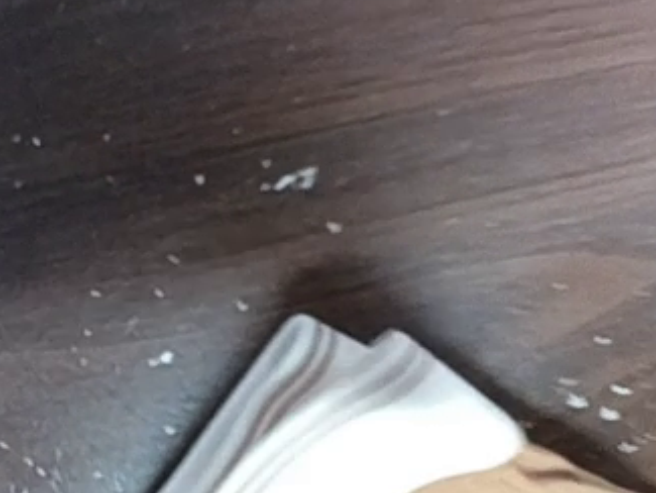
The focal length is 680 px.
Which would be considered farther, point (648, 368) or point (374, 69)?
point (648, 368)

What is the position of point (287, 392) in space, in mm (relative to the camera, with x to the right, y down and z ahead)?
(-9, 31, 142)

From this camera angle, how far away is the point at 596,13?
152 millimetres

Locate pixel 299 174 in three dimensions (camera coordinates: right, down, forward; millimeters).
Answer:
(-6, -16, 148)

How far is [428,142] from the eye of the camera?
152mm

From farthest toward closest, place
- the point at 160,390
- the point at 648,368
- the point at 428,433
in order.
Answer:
the point at 648,368 > the point at 160,390 > the point at 428,433

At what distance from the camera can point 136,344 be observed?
0.15 meters

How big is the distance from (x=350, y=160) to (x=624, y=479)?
12.3cm

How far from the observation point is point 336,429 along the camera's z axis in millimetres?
132

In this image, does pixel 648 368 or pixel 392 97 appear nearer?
pixel 392 97

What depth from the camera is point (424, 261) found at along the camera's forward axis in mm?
156

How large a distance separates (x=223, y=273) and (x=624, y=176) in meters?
0.10

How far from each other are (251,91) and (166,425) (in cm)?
7.9

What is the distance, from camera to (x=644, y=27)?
0.509ft

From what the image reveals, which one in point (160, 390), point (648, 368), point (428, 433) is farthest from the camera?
point (648, 368)

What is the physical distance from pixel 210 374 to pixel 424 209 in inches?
2.44

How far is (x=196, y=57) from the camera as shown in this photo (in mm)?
141

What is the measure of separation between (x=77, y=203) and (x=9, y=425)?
0.06 meters

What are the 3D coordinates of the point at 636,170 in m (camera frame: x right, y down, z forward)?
(0.079, -0.019, 0.161)

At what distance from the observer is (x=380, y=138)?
0.15m

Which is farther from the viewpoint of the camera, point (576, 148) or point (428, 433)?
point (576, 148)

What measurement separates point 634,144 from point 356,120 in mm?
73

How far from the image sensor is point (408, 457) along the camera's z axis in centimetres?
13.3
